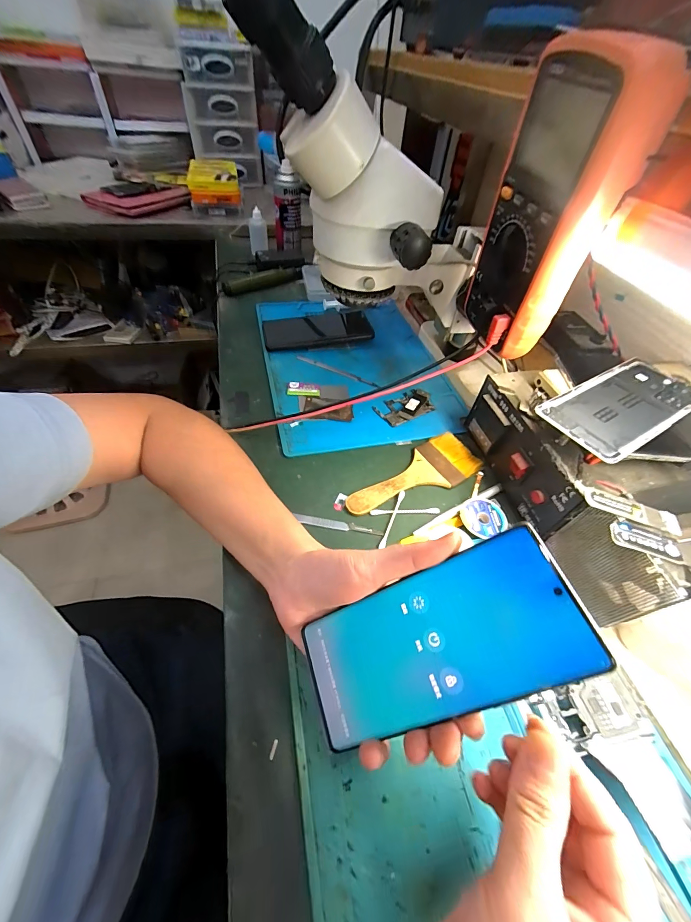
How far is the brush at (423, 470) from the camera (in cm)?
37.3
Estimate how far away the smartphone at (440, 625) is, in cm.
19.2
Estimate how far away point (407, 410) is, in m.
0.443
